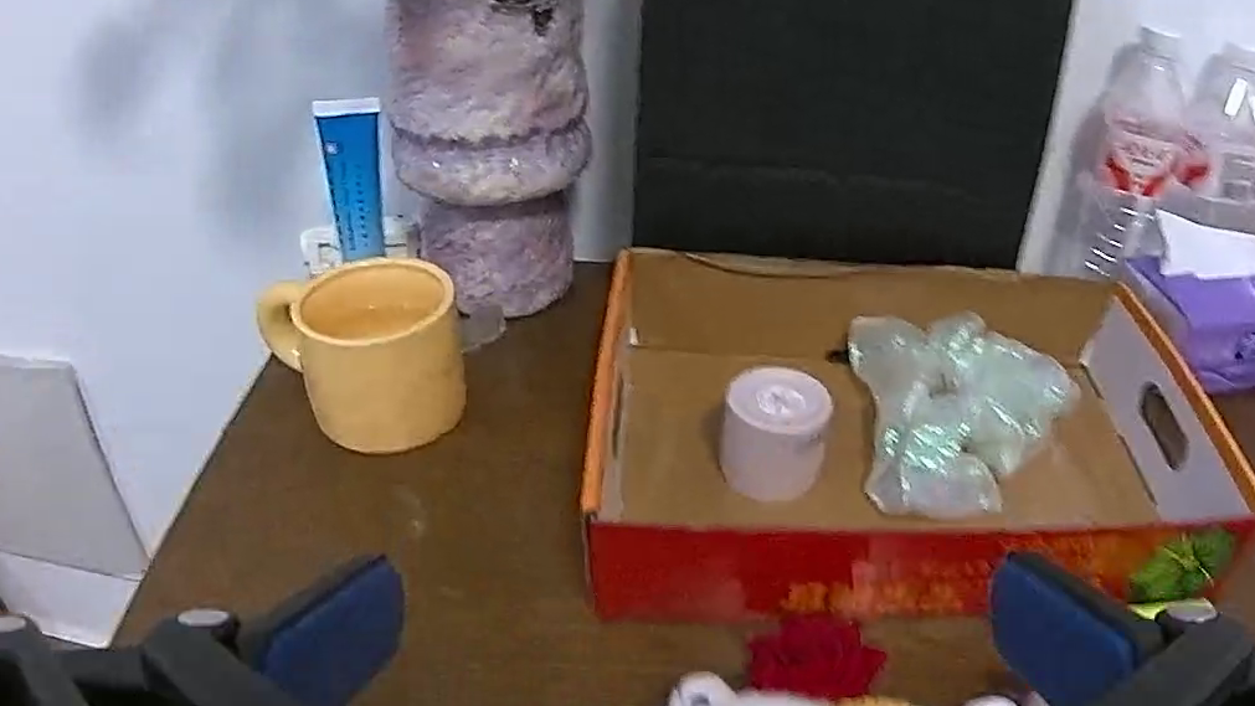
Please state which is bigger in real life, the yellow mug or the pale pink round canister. The yellow mug.
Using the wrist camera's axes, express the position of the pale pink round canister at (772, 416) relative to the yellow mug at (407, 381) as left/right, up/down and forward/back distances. Right 196 millimetres, down 16 millimetres, back 15 millimetres.
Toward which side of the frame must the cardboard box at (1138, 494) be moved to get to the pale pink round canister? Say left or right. Left.
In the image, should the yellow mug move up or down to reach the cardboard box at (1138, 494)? Down.
